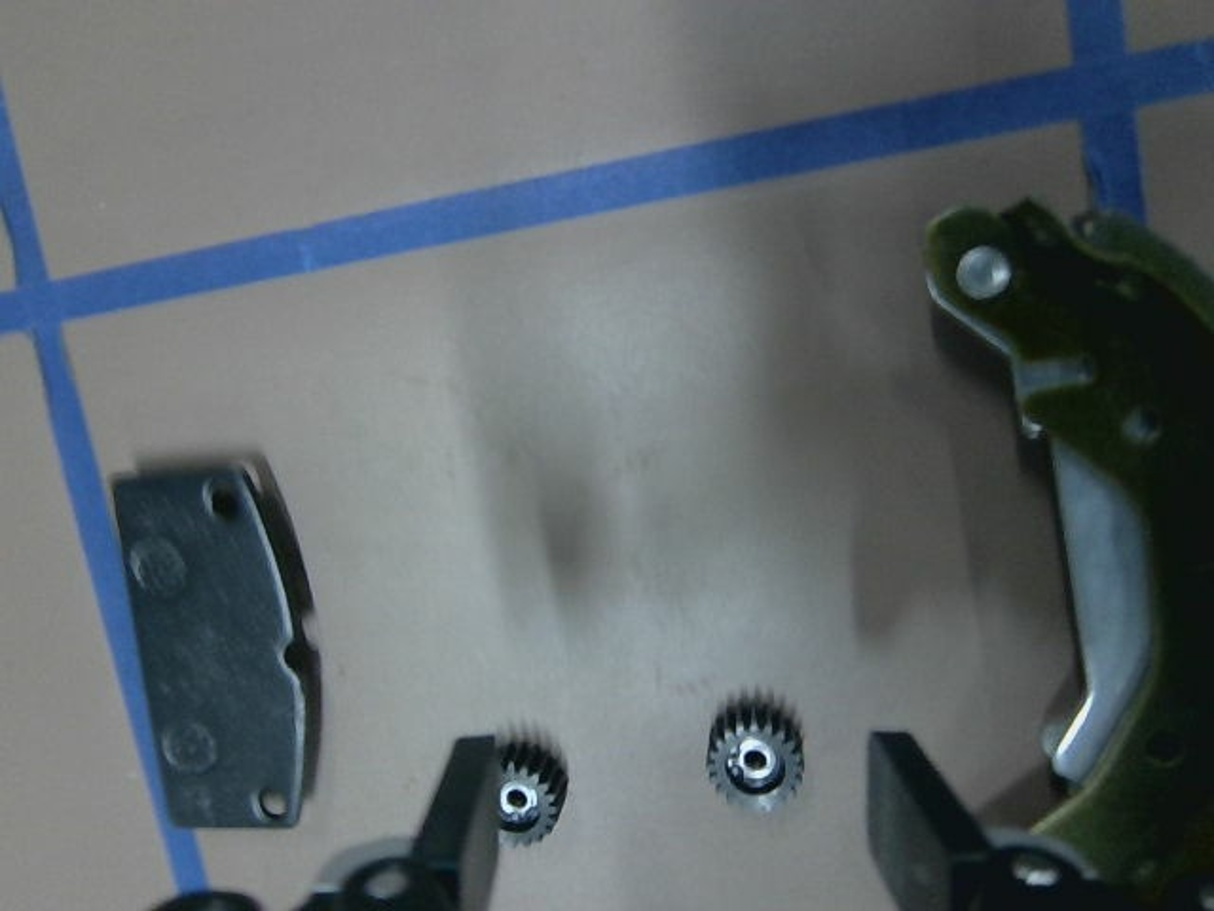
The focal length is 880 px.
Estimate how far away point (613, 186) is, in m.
0.19
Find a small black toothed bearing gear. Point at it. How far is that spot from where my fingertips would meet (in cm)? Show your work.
Where the fingertips would meet: pixel (680, 774), depth ≈ 16.0 cm
Small black toothed bearing gear: pixel (533, 788), depth ≈ 20.3 cm
Forward = object depth - fingertip depth = 20.3 - 16.0 = 4.3 cm
Right of the fingertips ≈ -3.0 cm
Down from the fingertips ≈ 1.9 cm
Distance = √(forward² + right² + down²) = √(4.3² + (-3.0)² + 1.9²) = 5.6 cm
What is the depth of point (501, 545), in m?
0.20
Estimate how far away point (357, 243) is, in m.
0.20
